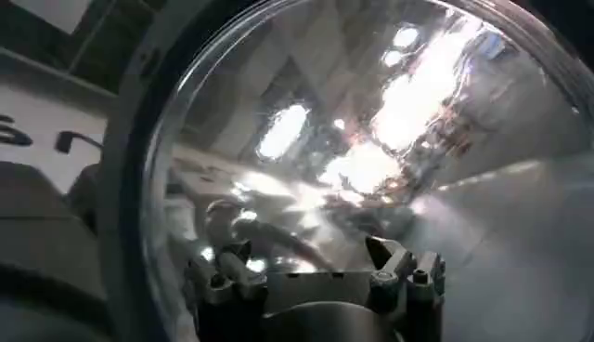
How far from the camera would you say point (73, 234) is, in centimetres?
40.0cm
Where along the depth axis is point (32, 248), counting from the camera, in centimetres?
33.8cm
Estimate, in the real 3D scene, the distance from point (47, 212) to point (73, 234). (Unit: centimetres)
4.7cm
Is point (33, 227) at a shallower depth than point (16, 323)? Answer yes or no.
no
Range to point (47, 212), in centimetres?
40.3cm
